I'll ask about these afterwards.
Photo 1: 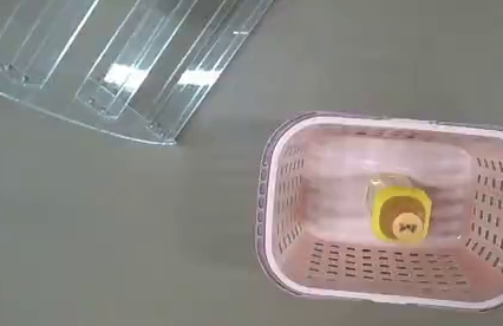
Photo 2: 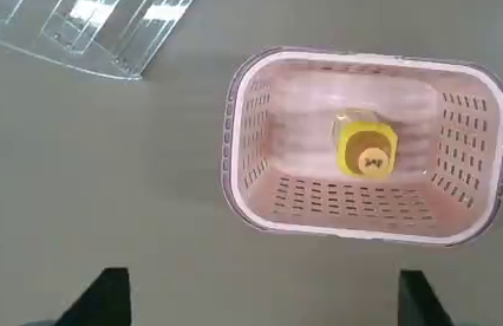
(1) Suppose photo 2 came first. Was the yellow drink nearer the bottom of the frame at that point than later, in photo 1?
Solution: No
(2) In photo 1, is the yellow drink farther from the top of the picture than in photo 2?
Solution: Yes
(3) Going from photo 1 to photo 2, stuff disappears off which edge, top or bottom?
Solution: Top
